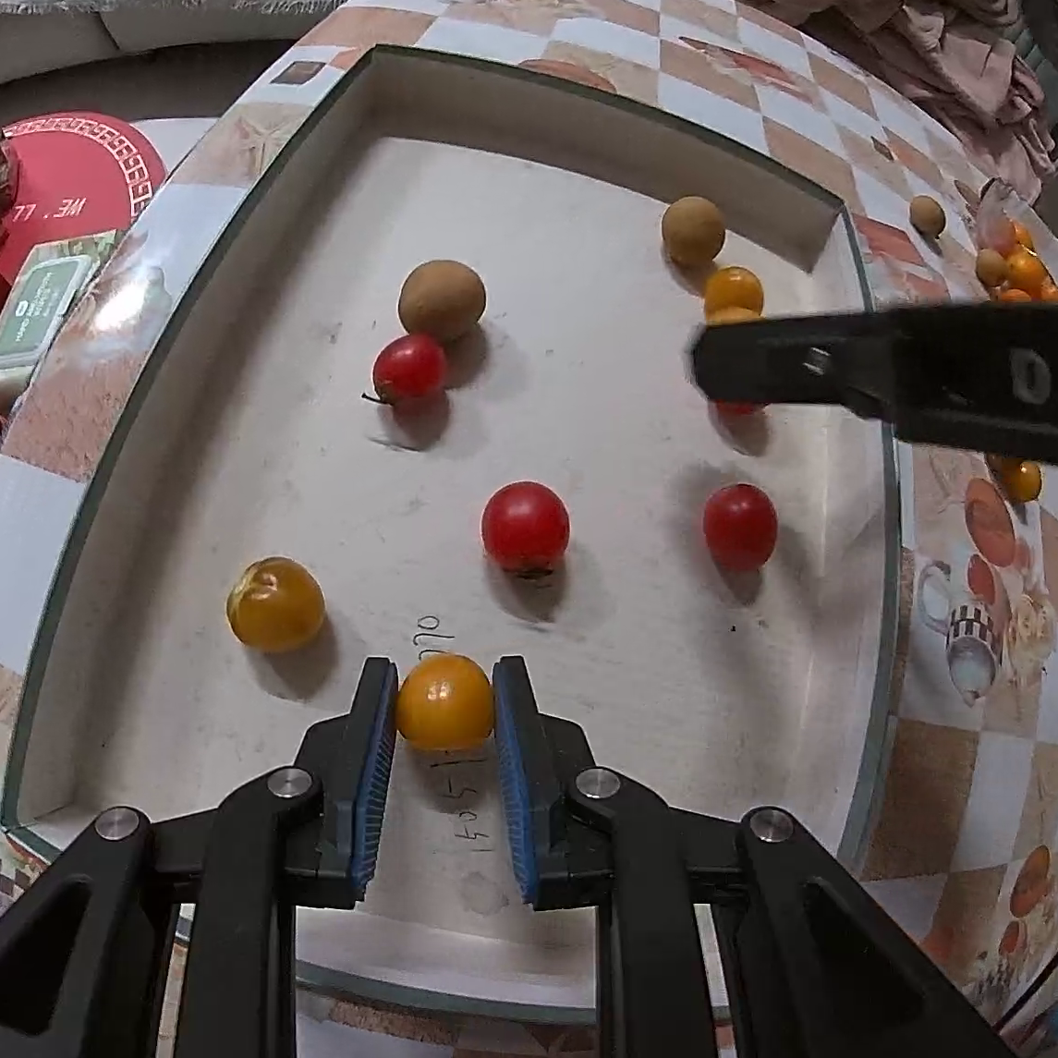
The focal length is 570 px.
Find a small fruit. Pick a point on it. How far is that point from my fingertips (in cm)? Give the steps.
Where the fingertips would meet: pixel (444, 676), depth ≈ 13.1 cm
Small fruit: pixel (444, 703), depth ≈ 11.2 cm
Forward = object depth - fingertip depth = 11.2 - 13.1 = -1.9 cm
Right of the fingertips ≈ 0.0 cm
Down from the fingertips ≈ 0.1 cm
Distance = sqrt(forward^2 + right^2 + down^2) = sqrt((-1.9)^2 + 0.0^2 + 0.1^2) = 1.9 cm
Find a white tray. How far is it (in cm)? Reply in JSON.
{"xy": [346, 95], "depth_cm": 16.5}
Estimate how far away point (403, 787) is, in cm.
13.0
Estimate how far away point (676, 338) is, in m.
0.172
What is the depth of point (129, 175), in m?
0.419
